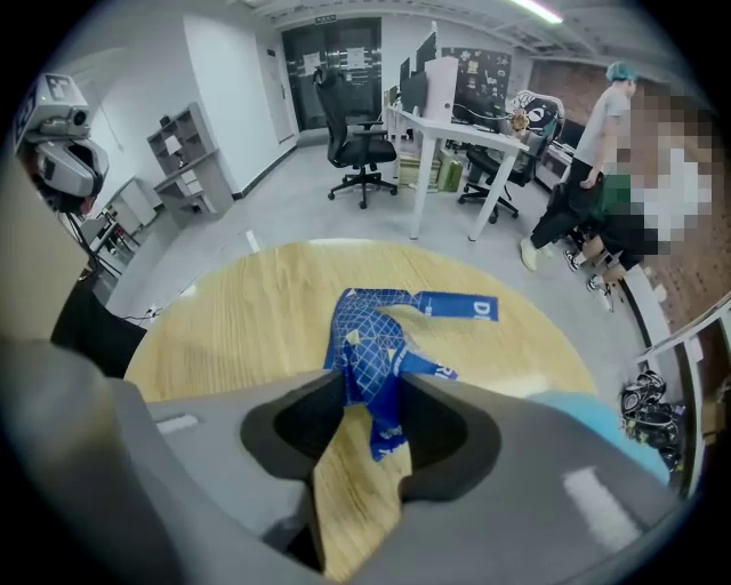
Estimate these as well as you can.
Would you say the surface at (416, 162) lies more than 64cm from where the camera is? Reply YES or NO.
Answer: YES.
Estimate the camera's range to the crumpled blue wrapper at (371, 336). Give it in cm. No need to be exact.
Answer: Around 11cm.
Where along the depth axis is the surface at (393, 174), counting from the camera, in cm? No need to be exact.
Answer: Around 180cm.
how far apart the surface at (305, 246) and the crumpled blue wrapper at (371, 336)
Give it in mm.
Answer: Around 144mm.
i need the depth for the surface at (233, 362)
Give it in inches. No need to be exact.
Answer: Around 5in.
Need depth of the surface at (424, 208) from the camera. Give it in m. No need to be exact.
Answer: Around 1.47m.
